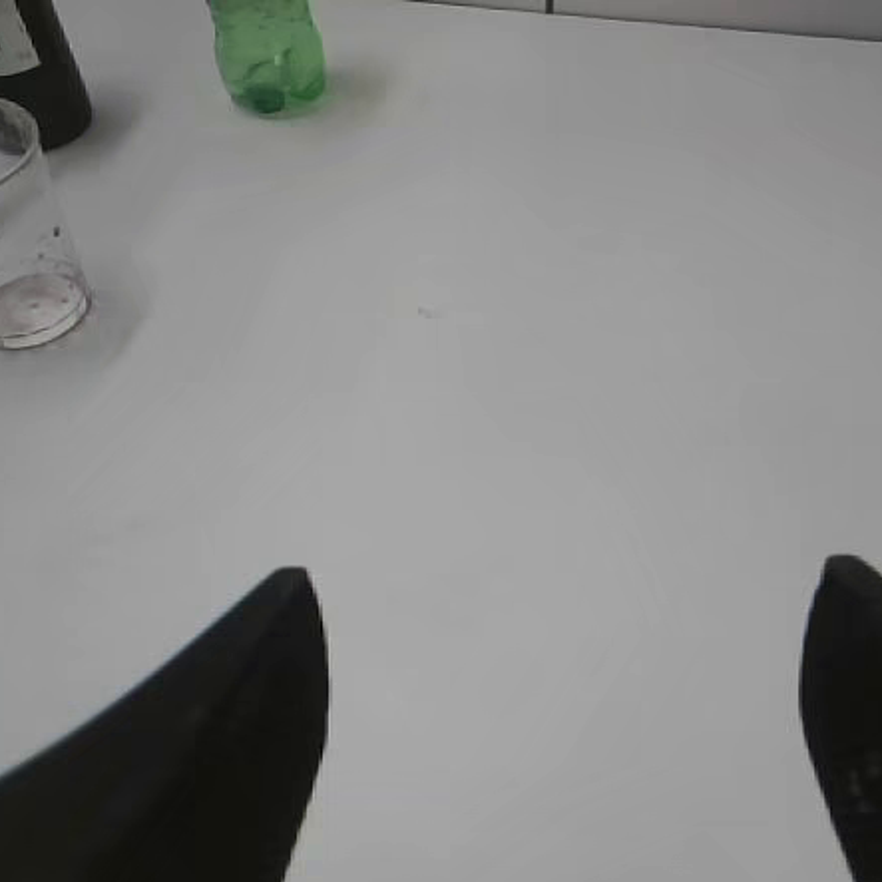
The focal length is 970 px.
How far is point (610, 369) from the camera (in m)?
0.444
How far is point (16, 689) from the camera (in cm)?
33.9
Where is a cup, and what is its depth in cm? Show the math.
Position in the image: (10, 229)
Edges: (15, 104), (15, 349)
Apparent size = 349 − 104 = 245 px
True size ≈ 10.4 cm
Distance from the camera = focal length × true size ÷ apparent size = 970 × 10.4 ÷ 245 = 41.2 cm
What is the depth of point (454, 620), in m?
0.361
